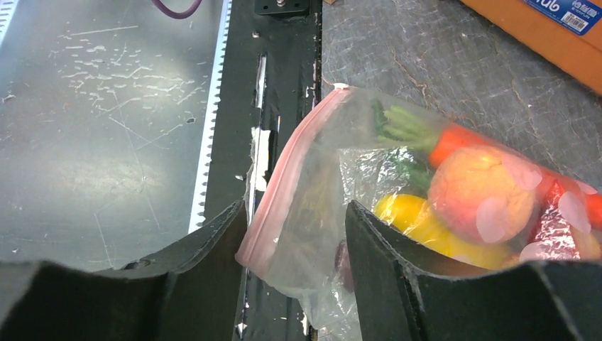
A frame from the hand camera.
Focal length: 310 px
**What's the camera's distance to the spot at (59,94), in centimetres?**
around 40 centimetres

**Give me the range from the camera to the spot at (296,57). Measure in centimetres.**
around 36 centimetres

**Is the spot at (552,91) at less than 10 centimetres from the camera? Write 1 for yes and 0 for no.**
0

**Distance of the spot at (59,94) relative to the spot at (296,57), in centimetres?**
around 32 centimetres

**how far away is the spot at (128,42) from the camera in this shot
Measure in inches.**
around 16 inches

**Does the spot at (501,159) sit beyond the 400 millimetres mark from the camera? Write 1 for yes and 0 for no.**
0

